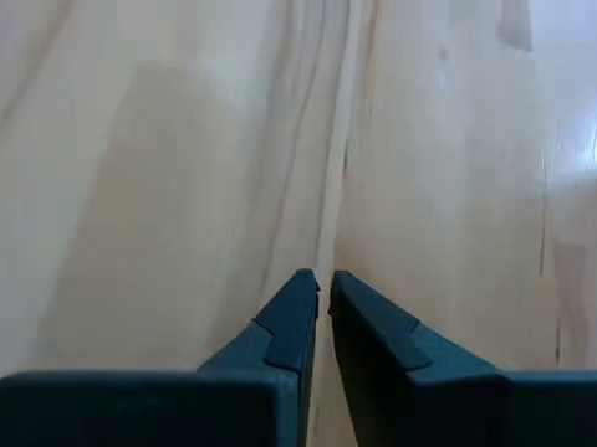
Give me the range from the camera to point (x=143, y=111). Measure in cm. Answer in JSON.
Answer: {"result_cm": 14.1}
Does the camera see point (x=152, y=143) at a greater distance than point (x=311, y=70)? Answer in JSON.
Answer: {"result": false}
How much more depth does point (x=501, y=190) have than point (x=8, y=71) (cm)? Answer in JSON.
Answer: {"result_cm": 2.2}
